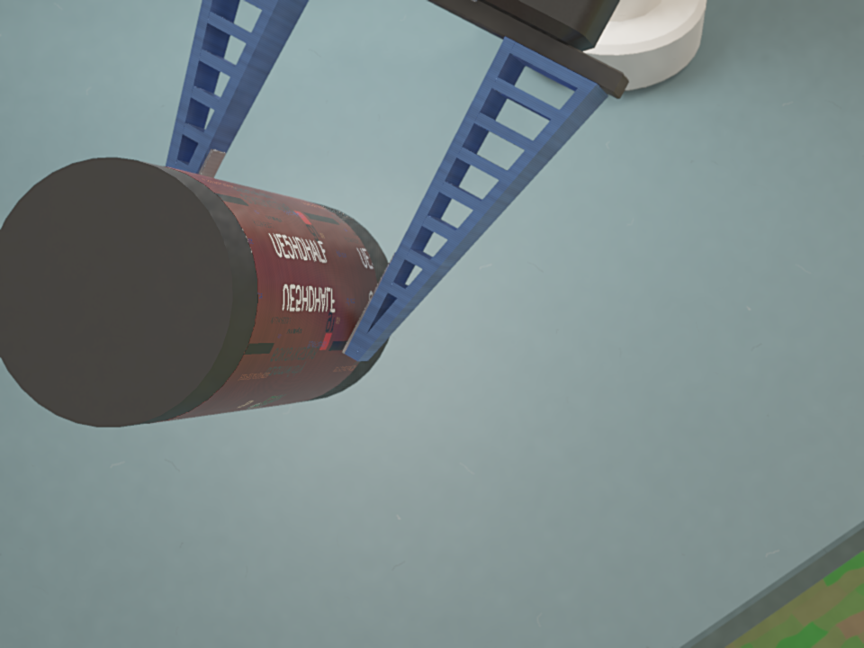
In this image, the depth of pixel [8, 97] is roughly 90.2 centimeters.
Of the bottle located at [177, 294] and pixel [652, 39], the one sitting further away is pixel [652, 39].
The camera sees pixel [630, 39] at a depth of 87.2 centimeters.
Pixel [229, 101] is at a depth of 42.3 centimeters.
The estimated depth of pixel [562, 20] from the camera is 39.3 centimeters.
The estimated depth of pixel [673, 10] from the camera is 88.8 centimeters.
